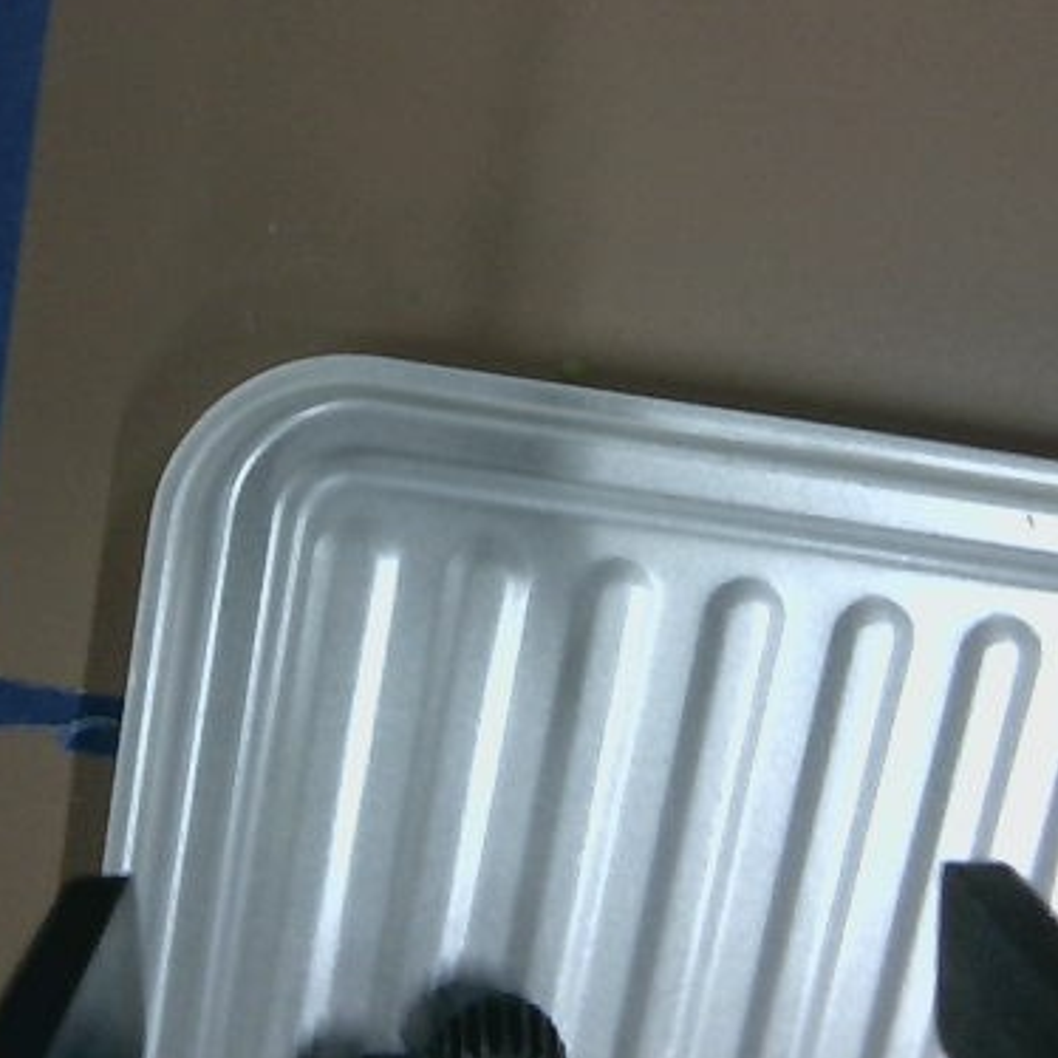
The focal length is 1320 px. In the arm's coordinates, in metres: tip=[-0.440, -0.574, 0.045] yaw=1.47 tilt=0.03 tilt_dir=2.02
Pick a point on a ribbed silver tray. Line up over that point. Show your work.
Ribbed silver tray: at (601, 705)
Spot straight below the gripper: (501, 764)
Error right in the picture: about 0.016 m
Error up in the picture: about 0.009 m
Picture right, in the arm's axes = (cos(yaw), sin(yaw)) = (cos(1.47), sin(1.47)) = (0.101, 0.995)
Picture up, in the arm's axes = (-sin(yaw), cos(yaw)) = (-0.995, 0.101)
Move = error right * picture right + error up * picture up = 0.016 * (0.101, 0.995) + 0.009 * (-0.995, 0.101) = (-0.007, 0.017) m
Target = tip + move = (-0.440, -0.574) + (-0.007, 0.017) = (-0.447, -0.557) m
Length of the move = sqrt((-0.007)^2 + 0.017^2) = 0.018 m
Lined up to begin with (within 0.02 m)? 0.018 < 0.02, so yes
